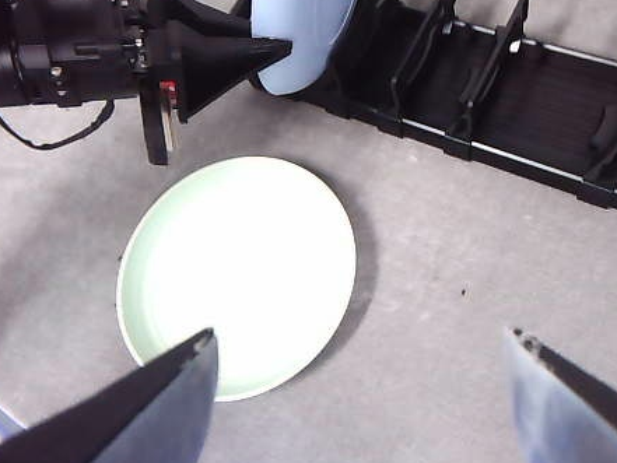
forward TCP travel left to the plate at column 244, row 252 (cm) = 36.8
the plate at column 244, row 252 left/right from fingers (cm; use signs: + is right) = -10.6
